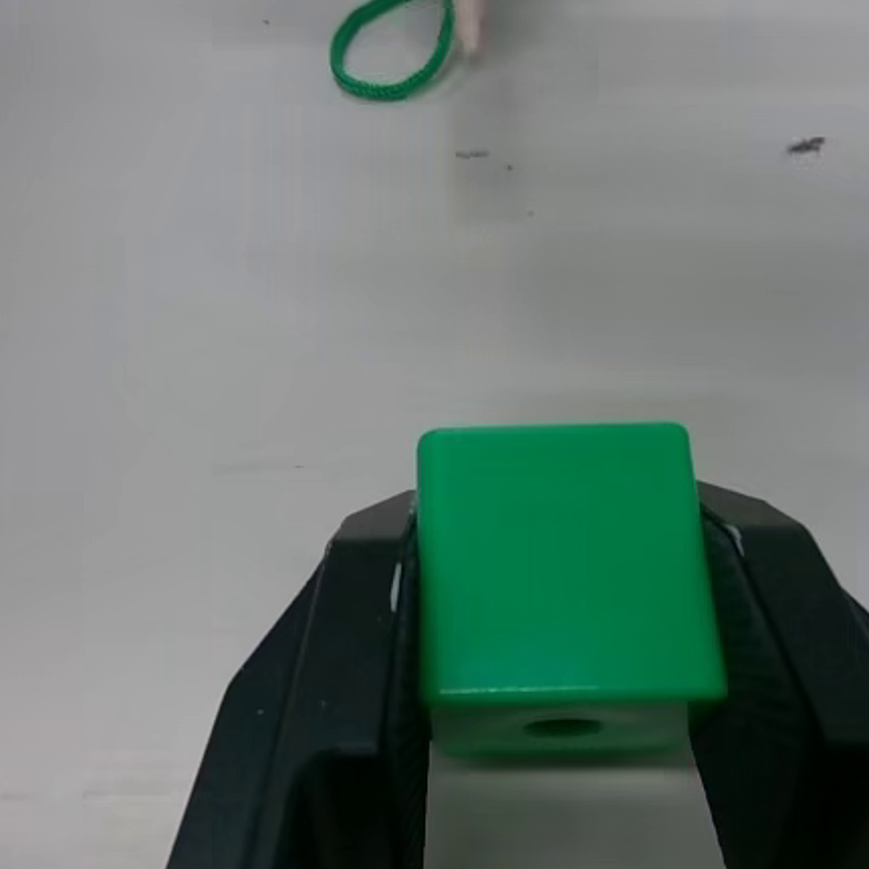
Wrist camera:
<question>width check, the small green plastic cube vs 2 in: is it wider
1) Yes 2) No</question>
<answer>2</answer>
<question>How far back from the lens is the small green plastic cube?
1) 1.4 in 2) 0.6 in 3) 2.9 in</question>
<answer>3</answer>
